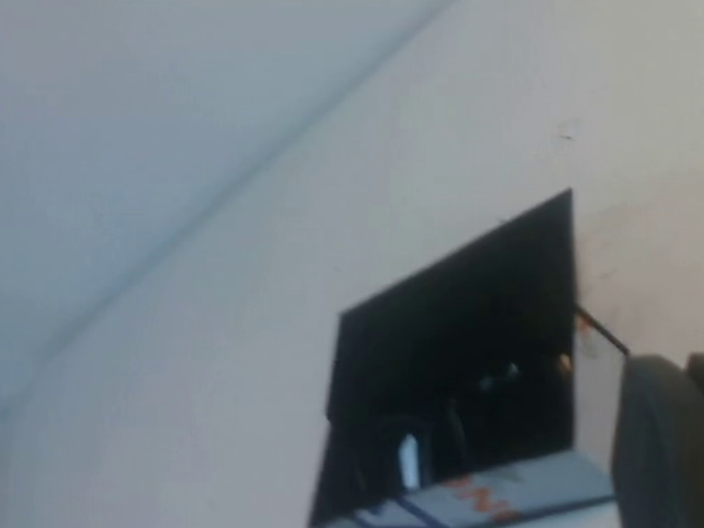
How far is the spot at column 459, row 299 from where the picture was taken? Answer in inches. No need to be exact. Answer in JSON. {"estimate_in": 17}
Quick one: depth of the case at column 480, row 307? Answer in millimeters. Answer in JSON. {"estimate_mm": 409}
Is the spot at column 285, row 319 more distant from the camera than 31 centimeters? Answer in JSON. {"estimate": true}
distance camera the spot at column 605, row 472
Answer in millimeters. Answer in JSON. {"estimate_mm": 329}
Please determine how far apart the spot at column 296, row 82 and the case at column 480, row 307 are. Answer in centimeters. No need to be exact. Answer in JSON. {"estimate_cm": 48}
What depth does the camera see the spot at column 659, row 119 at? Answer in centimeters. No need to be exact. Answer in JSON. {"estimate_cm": 45}
